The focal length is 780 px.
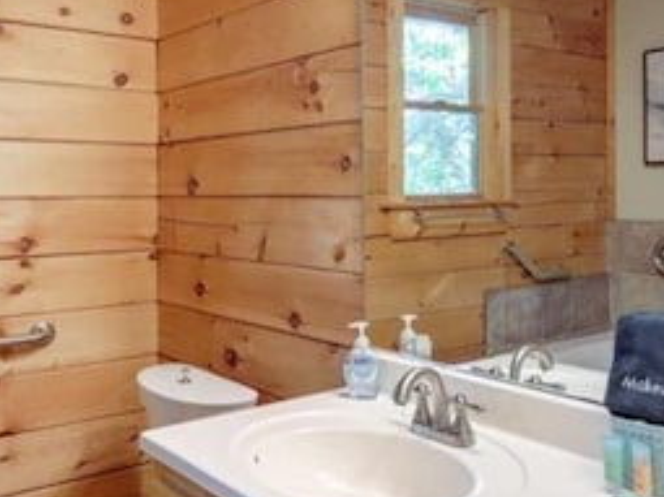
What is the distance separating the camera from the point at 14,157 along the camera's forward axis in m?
2.38

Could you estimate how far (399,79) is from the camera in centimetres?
170

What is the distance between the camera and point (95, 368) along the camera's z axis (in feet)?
8.39

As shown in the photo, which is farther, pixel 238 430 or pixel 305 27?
pixel 305 27

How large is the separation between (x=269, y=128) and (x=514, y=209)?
0.80m

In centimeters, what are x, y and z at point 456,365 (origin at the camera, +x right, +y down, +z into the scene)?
(26, 24, 161)

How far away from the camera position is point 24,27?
2.38 m

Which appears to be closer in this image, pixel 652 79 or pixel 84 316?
pixel 652 79

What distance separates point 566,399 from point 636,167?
42cm

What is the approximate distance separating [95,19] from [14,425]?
49.8 inches

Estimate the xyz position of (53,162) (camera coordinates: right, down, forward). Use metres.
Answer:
(-0.84, -0.27, 2.45)

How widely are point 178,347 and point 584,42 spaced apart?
1.66 metres

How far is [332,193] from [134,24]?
1137 mm

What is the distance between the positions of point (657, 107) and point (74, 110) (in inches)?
71.7

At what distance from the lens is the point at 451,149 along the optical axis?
1.63 meters

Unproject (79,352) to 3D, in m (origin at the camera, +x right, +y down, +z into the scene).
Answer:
(-0.78, 0.32, 2.53)

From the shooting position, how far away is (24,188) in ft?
7.88

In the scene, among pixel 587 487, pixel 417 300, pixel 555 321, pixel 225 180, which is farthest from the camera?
pixel 225 180

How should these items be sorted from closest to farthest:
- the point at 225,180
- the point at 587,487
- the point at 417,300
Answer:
the point at 587,487 < the point at 417,300 < the point at 225,180

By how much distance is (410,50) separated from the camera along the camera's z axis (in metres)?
1.68

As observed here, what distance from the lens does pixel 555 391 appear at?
1.38m

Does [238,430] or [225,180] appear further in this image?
[225,180]

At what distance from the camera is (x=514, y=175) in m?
1.51
